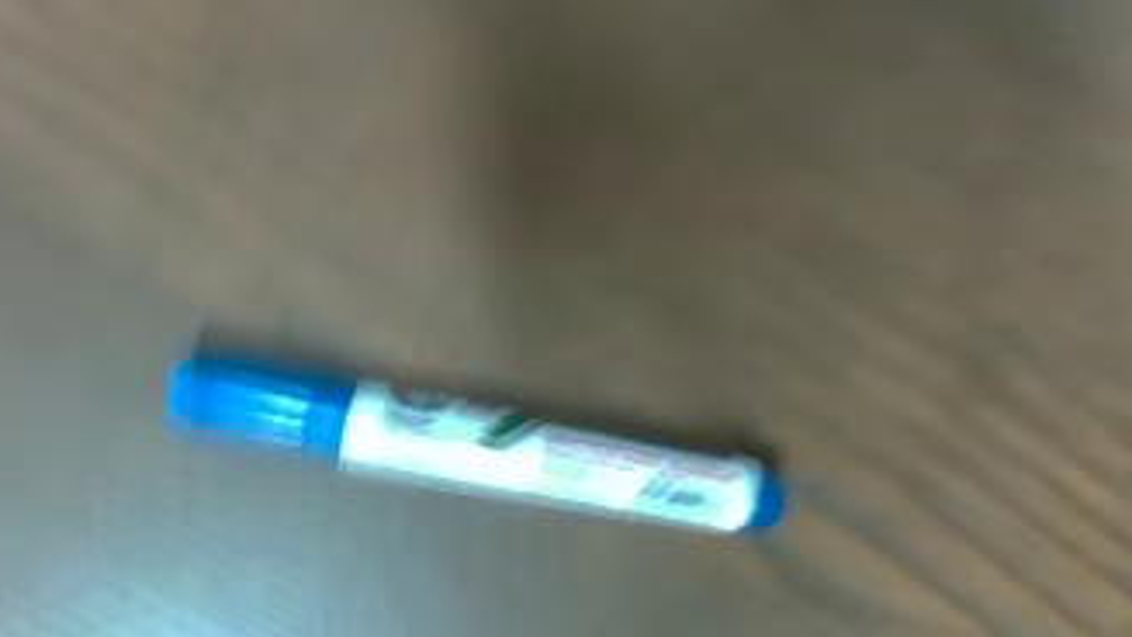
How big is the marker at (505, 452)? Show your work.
Real size ~ 14.0 cm
Edge pixels: (172, 389), (785, 505)
Size in the image = sqrt((785 - 172)**2 + (505 - 389)**2) = 624 px
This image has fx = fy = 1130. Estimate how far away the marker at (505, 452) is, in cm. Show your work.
Depth = focal length * real size / size in the image = 1130 * 14.0 / 624 = 25.4 cm
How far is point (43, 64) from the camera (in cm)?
24.8
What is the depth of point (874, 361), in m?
0.28
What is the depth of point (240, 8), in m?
0.25
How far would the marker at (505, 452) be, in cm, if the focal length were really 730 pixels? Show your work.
Depth = focal length * real size / size in the image = 730 * 14.0 / 624 = 16.4 cm
